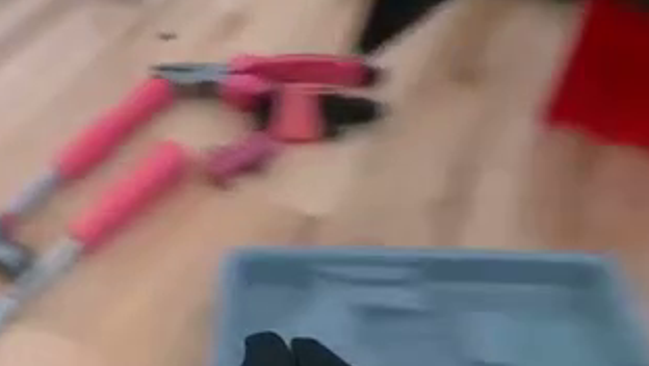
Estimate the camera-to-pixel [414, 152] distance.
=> 451 millimeters
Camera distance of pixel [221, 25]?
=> 542 millimeters
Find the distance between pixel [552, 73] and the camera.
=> 526 millimeters
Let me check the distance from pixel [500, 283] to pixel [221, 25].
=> 306 millimeters
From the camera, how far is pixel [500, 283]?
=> 360 millimeters
